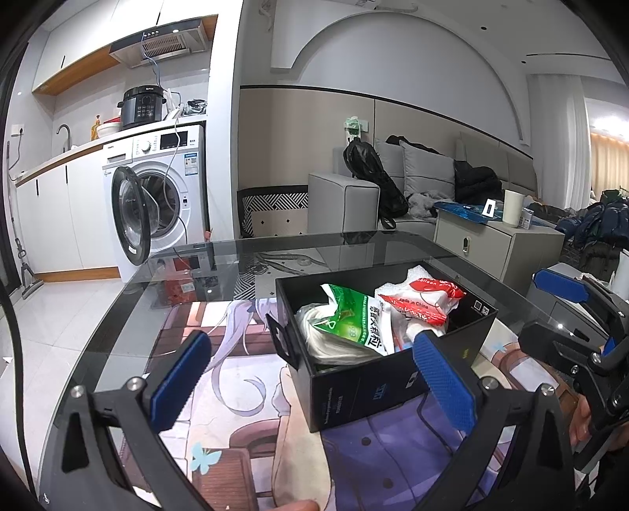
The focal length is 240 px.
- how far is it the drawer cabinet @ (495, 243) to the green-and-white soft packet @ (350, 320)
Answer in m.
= 0.816
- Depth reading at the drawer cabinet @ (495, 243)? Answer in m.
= 0.686
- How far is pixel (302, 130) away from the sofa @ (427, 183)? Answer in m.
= 0.967
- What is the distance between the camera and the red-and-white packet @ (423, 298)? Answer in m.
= 0.180
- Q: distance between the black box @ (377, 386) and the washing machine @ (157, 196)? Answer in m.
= 1.279
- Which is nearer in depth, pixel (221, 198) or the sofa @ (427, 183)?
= pixel (221, 198)
